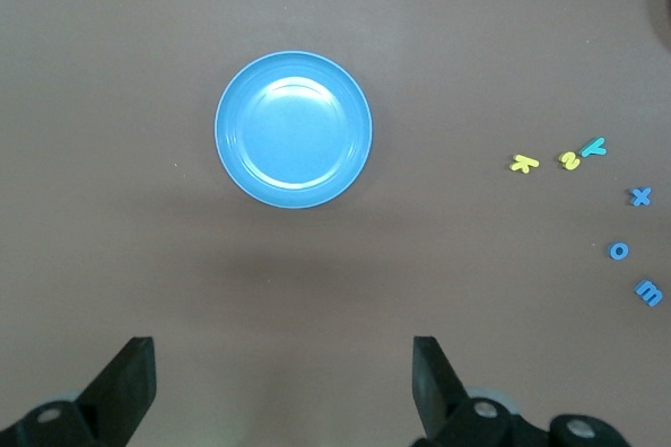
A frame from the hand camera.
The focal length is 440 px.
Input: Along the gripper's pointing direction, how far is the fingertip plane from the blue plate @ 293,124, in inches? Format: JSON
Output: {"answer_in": 16.2}
